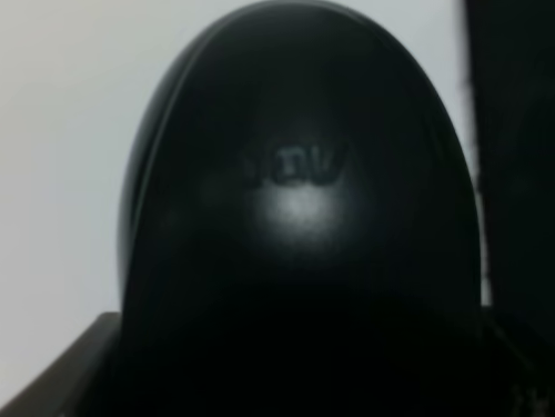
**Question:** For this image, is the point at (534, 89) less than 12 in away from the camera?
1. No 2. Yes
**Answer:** 2. Yes

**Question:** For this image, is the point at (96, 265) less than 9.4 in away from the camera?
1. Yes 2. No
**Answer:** 1. Yes

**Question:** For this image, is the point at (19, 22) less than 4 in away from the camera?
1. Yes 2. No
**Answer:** 2. No

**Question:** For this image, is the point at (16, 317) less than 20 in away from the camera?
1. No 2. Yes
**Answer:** 2. Yes

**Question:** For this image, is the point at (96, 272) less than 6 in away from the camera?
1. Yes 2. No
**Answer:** 2. No

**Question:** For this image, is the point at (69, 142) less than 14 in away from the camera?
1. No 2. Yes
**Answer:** 2. Yes

